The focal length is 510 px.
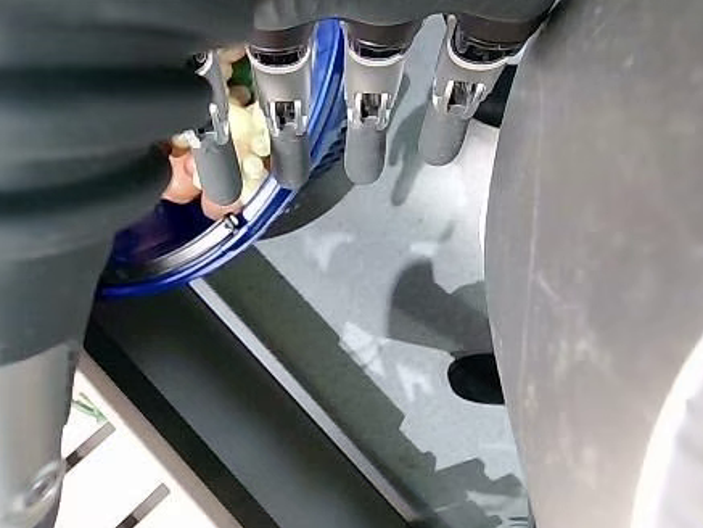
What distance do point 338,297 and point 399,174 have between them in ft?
0.636

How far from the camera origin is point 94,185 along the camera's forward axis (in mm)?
61

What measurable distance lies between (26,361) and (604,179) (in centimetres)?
9.0

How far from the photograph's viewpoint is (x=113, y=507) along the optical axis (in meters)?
0.411

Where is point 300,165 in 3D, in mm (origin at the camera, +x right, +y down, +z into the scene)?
(-20, -37, 197)

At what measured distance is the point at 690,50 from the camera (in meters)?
0.072

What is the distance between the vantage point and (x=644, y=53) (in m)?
0.078

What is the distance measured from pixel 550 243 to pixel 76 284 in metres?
0.073

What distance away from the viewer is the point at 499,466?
0.747 metres

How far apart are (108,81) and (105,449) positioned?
452 mm

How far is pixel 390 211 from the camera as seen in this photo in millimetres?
713

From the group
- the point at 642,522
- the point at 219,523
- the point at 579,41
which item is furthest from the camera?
the point at 219,523

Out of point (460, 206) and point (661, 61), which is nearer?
point (661, 61)

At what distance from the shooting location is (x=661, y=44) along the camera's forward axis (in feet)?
0.248

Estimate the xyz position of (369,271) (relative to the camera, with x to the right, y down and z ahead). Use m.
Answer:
(0.025, 0.012, 0.737)

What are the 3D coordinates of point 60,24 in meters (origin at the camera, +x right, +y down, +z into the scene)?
(-0.026, -0.021, 0.046)

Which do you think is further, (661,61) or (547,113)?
(547,113)

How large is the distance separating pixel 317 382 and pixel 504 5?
2.398 feet

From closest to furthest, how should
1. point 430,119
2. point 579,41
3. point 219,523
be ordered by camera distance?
1. point 579,41
2. point 430,119
3. point 219,523

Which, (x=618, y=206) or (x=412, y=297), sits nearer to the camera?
(x=618, y=206)

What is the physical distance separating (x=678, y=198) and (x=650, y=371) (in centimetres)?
2.1

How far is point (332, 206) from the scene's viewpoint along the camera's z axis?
72.9 centimetres

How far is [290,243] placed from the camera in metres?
0.754
